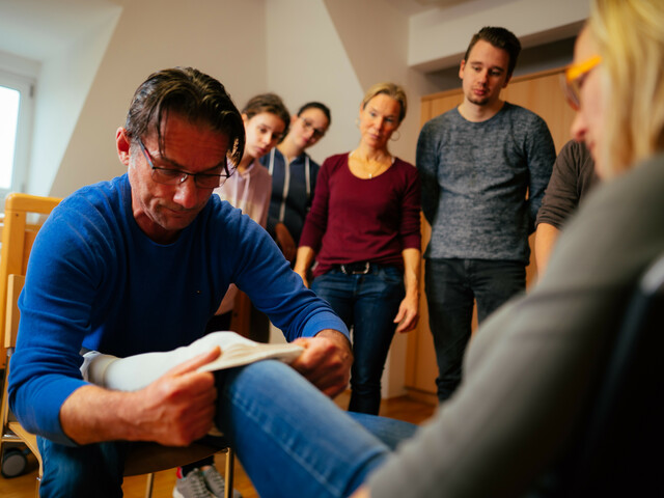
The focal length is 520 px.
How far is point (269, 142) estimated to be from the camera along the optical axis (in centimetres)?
200

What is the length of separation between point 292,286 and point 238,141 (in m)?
0.33

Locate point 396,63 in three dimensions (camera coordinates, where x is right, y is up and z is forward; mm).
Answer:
(401, 1145, 3230)

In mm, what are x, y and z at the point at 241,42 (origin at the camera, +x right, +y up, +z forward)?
(-556, 1267, 3197)

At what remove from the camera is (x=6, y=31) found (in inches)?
102

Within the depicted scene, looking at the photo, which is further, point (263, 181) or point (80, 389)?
point (263, 181)

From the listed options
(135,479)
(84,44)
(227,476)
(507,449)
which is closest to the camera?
(507,449)

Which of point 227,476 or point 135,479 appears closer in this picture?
point 227,476

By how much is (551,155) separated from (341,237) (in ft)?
2.49

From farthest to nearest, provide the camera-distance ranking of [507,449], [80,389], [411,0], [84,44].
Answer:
[411,0], [84,44], [80,389], [507,449]

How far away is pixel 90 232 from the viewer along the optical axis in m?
0.90

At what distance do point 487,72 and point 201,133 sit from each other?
3.83 ft

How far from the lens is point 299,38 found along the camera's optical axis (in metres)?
3.23

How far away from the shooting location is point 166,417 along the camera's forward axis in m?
0.64

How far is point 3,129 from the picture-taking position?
285cm

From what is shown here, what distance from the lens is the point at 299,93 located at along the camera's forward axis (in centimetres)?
337

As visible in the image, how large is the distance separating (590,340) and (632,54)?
24 cm

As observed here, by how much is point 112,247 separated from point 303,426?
56cm

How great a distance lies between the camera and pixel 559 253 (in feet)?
1.29

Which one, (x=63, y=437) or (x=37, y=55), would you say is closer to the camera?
(x=63, y=437)

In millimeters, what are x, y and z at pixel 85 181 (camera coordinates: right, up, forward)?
(-1268, 350, 2689)

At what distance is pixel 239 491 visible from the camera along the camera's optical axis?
6.13ft

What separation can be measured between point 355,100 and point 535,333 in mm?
2932
